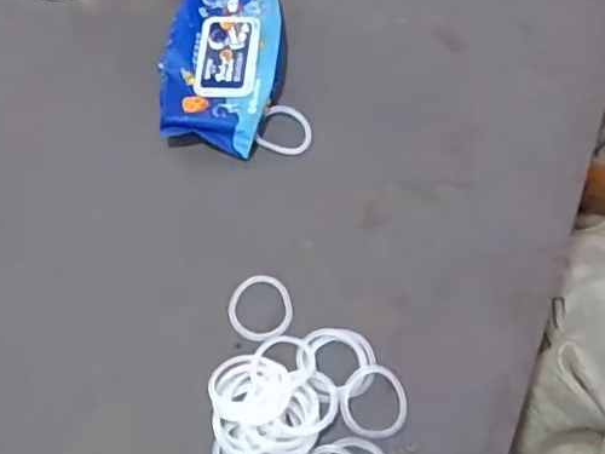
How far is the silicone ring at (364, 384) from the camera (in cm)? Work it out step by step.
Edges: (374, 364), (374, 440)
Real span: about 6.4 cm
Span in the image = 440 - 364 = 76 px
Focal length: about 680 px
Distance from the camera = focal length * real span / span in the image = 680 * 6.4 / 76 = 57.3 cm
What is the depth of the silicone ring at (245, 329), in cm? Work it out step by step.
Edges: (261, 274), (261, 344)
Real span: about 6.2 cm
Span in the image = 344 - 274 = 70 px
Distance from the camera = focal length * real span / span in the image = 680 * 6.2 / 70 = 60.2 cm
